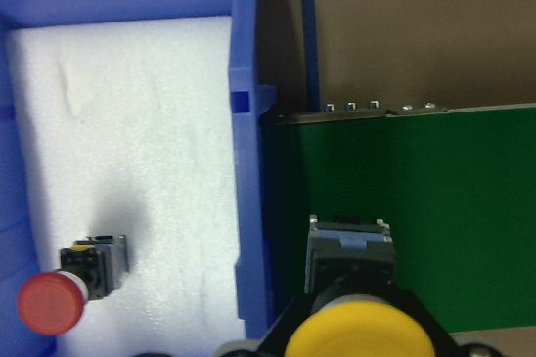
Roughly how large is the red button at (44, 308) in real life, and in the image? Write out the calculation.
True size ≈ 3.7 cm
Edges: (27, 326), (72, 281)
Size in pixels = √((72 - 27)² + (326 - 281)²) = 64 px
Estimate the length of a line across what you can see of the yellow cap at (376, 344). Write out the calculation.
True size ≈ 3.9 cm
Edges: (288, 344), (431, 344)
Size in pixels = 431 - 288 = 143 px
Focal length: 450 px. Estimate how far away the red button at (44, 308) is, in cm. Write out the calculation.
Distance from the camera = focal length · true size / size in pixels = 450 · 3.7 / 64 = 26.0 cm
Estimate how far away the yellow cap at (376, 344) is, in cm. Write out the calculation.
Distance from the camera = focal length · true size / size in pixels = 450 · 3.9 / 143 = 12.3 cm
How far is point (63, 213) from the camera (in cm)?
33.1
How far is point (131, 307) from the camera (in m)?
0.341
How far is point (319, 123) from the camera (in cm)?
28.3
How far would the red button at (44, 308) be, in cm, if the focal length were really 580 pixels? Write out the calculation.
Distance from the camera = focal length · true size / size in pixels = 580 · 3.7 / 64 = 33.5 cm
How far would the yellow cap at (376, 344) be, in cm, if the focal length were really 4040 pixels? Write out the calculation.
Distance from the camera = focal length · true size / size in pixels = 4040 · 3.9 / 143 = 110.2 cm
